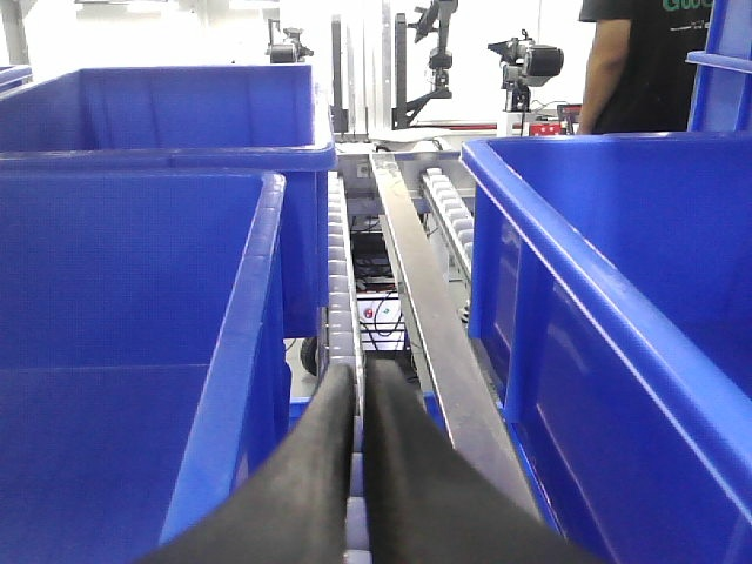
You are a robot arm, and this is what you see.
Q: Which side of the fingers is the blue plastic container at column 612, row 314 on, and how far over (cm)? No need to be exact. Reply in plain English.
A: Roughly 9 cm to the right for the blue plastic container at column 612, row 314.
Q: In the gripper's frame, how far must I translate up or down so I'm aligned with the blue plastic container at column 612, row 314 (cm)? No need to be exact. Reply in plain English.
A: In the tool frame, the vertical correction needed to align with the blue plastic container at column 612, row 314 is 3 cm down.
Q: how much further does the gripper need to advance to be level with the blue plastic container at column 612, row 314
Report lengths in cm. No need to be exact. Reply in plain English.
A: About 9 cm.
